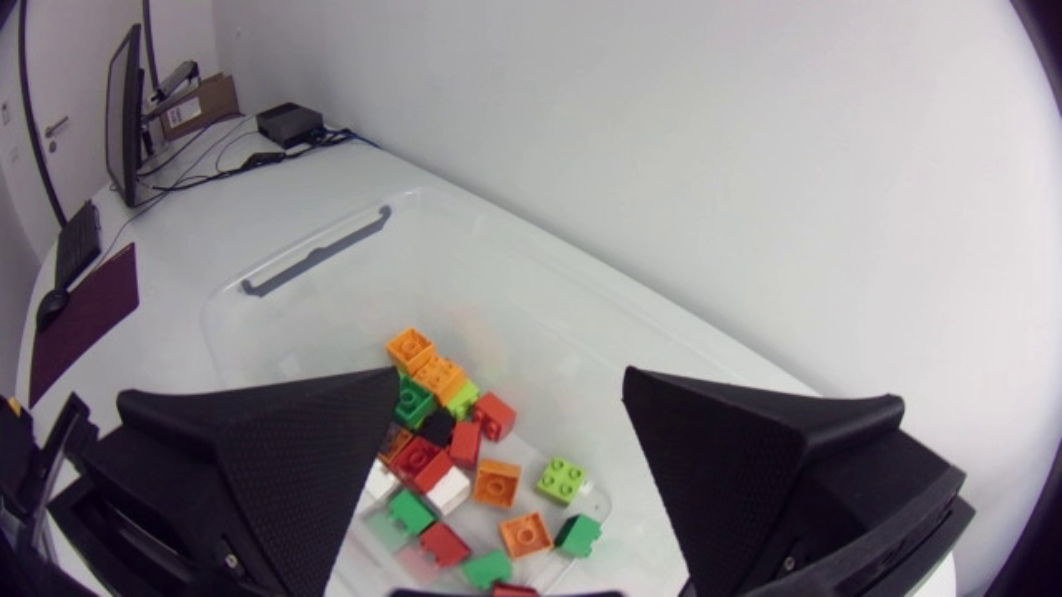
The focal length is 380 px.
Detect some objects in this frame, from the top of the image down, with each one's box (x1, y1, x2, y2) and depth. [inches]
- orange toy brick: [385, 328, 435, 375]; 12.1 in
- orange toy brick: [413, 357, 466, 406]; 11.7 in
- green toy brick: [393, 376, 436, 430]; 11.2 in
- lime green toy brick: [445, 380, 480, 421]; 11.9 in
- red toy brick: [473, 393, 516, 441]; 11.6 in
- red toy brick: [448, 421, 481, 469]; 10.6 in
- red toy brick: [390, 436, 441, 484]; 9.8 in
- green toy brick: [536, 456, 584, 506]; 10.5 in
- orange toy brick: [471, 459, 521, 507]; 10.1 in
- green toy brick: [388, 489, 435, 536]; 8.9 in
- green toy brick: [365, 509, 410, 554]; 9.4 in
- orange toy brick: [498, 512, 553, 559]; 9.1 in
- green toy brick: [554, 514, 601, 557]; 8.7 in
- red toy brick: [420, 522, 471, 567]; 8.4 in
- green toy brick: [460, 551, 513, 590]; 7.8 in

